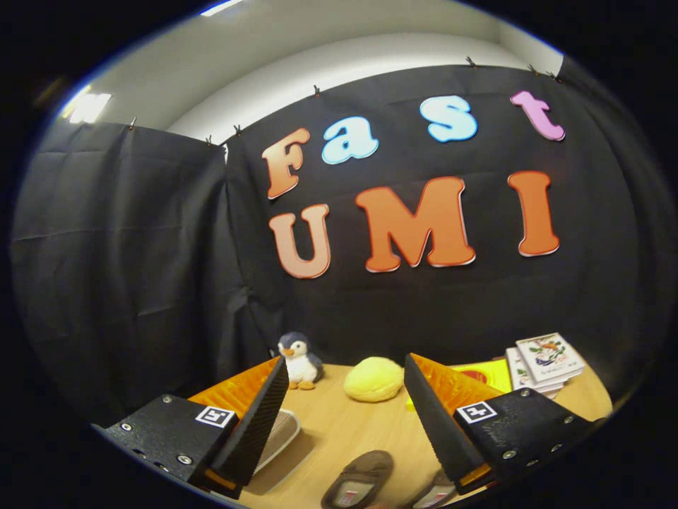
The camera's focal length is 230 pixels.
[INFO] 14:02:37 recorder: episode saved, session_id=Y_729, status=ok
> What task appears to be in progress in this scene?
Possibly approaching or arranging the shoes
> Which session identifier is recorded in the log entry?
Y_729
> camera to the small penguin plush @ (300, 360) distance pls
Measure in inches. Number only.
26.8
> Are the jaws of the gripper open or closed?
Open
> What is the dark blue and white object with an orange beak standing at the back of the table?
It is a plush penguin.
